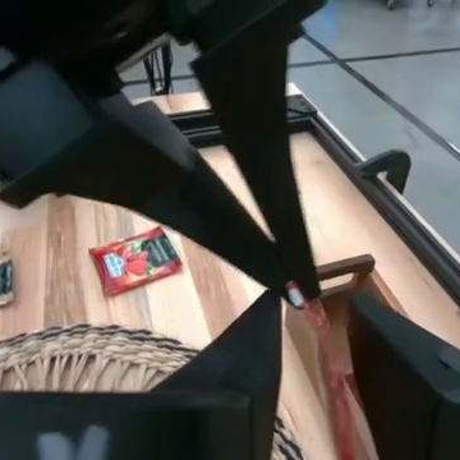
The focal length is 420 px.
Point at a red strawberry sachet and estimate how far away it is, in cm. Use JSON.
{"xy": [138, 260], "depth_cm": 40.6}
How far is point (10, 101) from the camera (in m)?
0.077
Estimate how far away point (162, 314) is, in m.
0.365
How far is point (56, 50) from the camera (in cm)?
7.7
